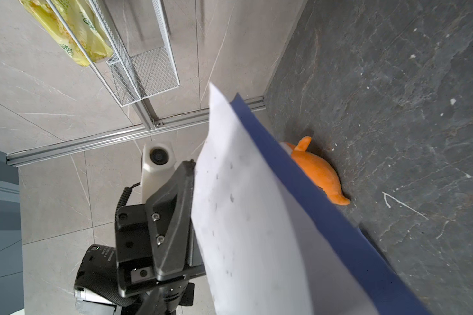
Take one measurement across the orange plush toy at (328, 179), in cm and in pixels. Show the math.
Physical size ≈ 15.6 cm
Edge pixels: (298, 144), (349, 202)
Size in pixels = √((349 - 298)² + (202 - 144)²) = 77 px
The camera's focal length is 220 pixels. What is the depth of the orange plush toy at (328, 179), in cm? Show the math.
Distance from the camera = focal length · physical size / size in pixels = 220 · 15.6 / 77 = 44.6 cm
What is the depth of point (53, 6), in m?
0.242
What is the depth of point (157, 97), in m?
0.654
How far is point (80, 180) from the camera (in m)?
0.755
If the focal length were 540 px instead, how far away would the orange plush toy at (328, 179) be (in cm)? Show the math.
Distance from the camera = focal length · physical size / size in pixels = 540 · 15.6 / 77 = 109.4 cm
